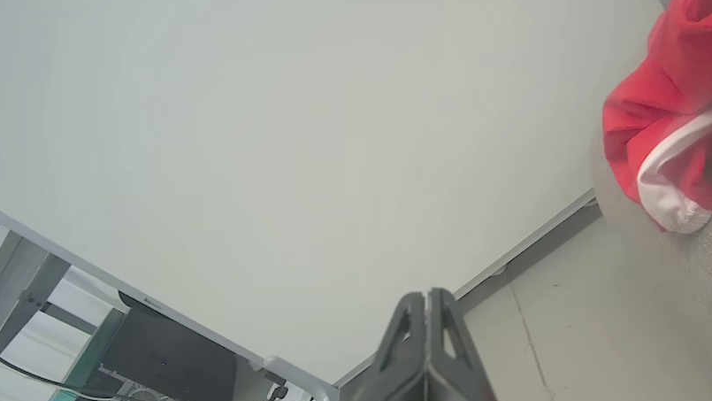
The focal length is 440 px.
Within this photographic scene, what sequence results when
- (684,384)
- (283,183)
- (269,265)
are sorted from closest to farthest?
(684,384) → (283,183) → (269,265)

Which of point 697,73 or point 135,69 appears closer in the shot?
point 697,73

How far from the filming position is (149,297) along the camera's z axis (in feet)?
2.87

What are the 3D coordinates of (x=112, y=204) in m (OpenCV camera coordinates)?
(-0.398, 0.010, 0.785)

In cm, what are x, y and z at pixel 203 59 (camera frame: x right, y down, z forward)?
(-20.8, -19.2, 67.5)

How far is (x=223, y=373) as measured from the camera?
178.8cm

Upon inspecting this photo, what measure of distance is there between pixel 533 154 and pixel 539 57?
0.500ft

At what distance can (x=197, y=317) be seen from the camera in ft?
2.95

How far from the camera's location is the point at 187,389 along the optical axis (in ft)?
5.15

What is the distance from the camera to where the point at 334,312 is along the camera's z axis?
2.898 ft

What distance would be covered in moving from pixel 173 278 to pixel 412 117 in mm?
532

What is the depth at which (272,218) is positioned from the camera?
788 mm

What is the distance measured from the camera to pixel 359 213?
2.547 feet

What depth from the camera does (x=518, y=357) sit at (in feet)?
2.32

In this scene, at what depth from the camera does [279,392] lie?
128.0 cm

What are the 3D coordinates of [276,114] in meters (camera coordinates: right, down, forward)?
(-0.117, -0.126, 0.706)

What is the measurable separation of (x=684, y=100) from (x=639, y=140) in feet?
0.12

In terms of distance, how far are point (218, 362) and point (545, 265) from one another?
58.88 inches

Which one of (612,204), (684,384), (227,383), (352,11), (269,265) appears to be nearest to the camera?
(612,204)

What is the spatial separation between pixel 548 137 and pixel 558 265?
0.25m

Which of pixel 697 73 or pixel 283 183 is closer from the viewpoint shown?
pixel 697 73

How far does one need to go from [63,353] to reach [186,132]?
2560mm
